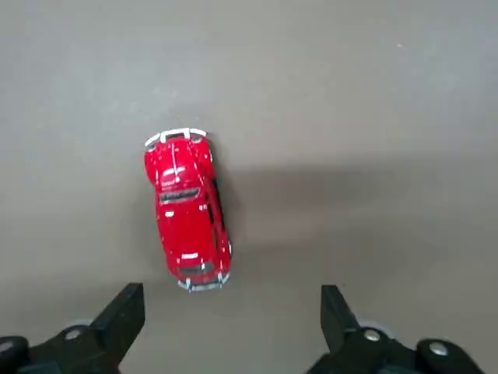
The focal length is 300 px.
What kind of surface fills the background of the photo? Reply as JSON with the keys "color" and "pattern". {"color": "grey", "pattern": "plain"}
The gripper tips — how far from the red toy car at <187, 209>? about 6.4 centimeters
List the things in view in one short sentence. A red toy car and two black gripper fingers are in view.
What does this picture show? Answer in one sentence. A red toy car with white bumpers sits on a plain grey surface, seen from above, with two black gripper fingers at the bottom edge of the view.
